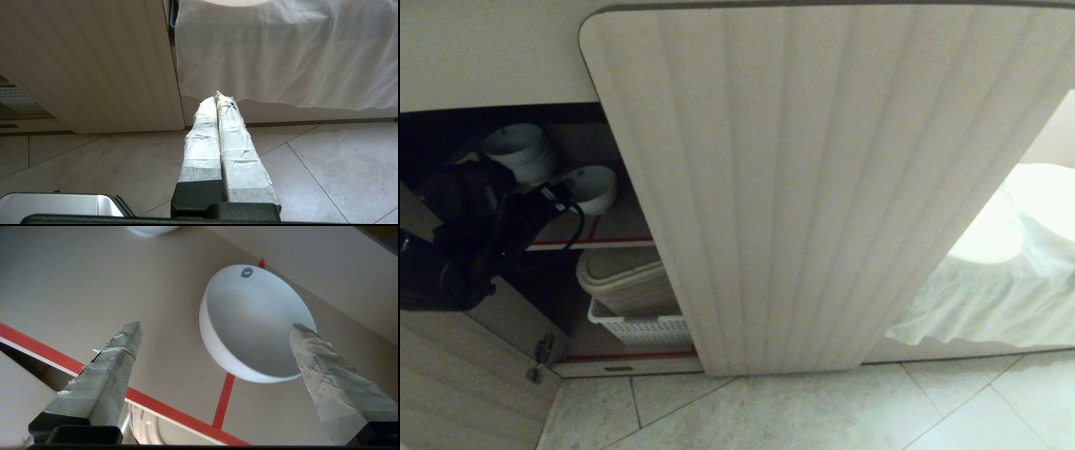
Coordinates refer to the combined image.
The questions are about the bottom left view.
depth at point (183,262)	10 inches
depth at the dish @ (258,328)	9 inches
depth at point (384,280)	11 inches
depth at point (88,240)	8 inches
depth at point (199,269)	10 inches
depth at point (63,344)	7 inches
